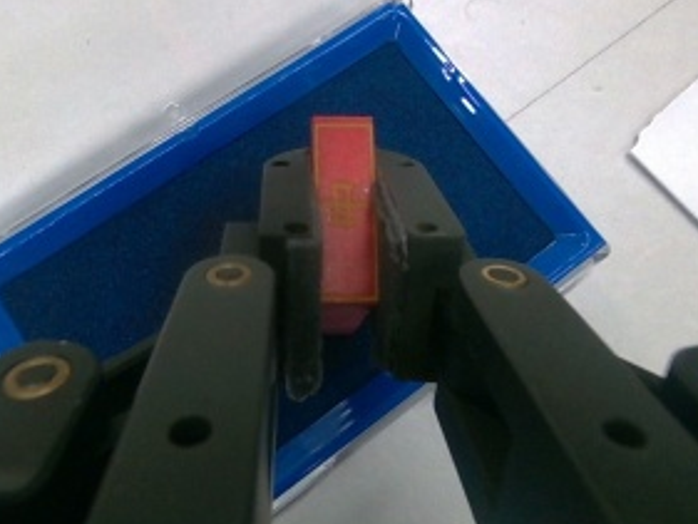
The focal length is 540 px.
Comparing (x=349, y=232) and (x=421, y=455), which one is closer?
(x=349, y=232)

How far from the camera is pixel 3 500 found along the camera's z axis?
0.045 m

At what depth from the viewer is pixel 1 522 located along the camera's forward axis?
4.5cm

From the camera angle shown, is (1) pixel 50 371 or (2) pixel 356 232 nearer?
(1) pixel 50 371

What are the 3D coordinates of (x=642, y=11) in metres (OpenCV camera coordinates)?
(0.088, -0.076, 0.168)

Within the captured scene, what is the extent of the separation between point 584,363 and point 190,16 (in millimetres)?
141

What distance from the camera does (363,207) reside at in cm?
10.4

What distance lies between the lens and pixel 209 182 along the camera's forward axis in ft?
0.420

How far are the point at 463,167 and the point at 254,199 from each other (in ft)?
0.171

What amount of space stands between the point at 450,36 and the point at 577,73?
3.8cm

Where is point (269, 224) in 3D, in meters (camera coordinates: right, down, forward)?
(-0.013, -0.006, 0.089)

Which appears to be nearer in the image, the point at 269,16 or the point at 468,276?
the point at 468,276

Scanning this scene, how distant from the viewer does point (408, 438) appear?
0.135 meters

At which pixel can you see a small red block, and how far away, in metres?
[344, 222], 0.104 metres

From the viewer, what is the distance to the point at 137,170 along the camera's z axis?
0.403ft

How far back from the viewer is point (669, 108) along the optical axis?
16.1cm

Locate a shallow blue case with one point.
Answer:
[147,242]

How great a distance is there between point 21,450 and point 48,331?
7.4cm

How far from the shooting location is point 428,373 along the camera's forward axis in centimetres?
9.4
